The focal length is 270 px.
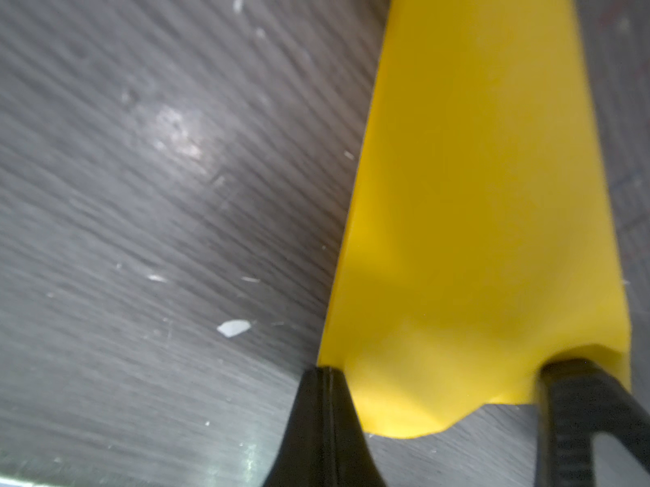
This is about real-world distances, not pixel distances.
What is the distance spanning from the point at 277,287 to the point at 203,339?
30mm

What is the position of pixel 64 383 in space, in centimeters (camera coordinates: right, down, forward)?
(-8.4, 4.2, 8.7)

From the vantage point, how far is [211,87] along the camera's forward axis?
0.150ft

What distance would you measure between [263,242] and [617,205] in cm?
8.5

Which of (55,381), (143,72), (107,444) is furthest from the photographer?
(107,444)

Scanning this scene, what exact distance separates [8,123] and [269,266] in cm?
5.4

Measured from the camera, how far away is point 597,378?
0.265 feet

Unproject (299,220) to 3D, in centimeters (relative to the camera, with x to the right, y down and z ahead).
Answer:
(-0.6, -0.5, 6.2)

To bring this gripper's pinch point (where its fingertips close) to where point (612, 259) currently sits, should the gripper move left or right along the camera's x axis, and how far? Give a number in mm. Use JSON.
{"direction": "right", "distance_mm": 78}

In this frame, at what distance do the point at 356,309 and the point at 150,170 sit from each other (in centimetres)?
5.7

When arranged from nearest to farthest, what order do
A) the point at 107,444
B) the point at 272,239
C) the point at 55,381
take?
the point at 272,239 < the point at 55,381 < the point at 107,444

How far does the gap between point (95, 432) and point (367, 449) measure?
0.357 feet

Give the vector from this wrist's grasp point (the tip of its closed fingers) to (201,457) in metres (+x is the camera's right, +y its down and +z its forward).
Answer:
(-0.053, 0.043, 0.027)

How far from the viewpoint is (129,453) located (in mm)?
116

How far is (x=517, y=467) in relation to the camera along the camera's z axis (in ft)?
0.529

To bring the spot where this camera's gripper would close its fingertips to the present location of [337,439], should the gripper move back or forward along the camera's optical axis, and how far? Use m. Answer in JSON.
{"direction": "back", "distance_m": 0.030}

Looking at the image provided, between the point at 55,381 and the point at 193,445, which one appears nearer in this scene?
the point at 55,381

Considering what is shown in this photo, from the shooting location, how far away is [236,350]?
0.279 ft

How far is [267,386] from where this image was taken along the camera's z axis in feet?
0.318

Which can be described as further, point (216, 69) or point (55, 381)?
point (55, 381)

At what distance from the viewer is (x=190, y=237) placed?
6.2cm

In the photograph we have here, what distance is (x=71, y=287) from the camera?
66mm

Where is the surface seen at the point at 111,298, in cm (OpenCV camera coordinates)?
(-5.5, 1.3, 6.9)

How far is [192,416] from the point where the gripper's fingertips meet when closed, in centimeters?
5.0

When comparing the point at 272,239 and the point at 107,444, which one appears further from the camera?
the point at 107,444

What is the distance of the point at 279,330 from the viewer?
3.21 inches
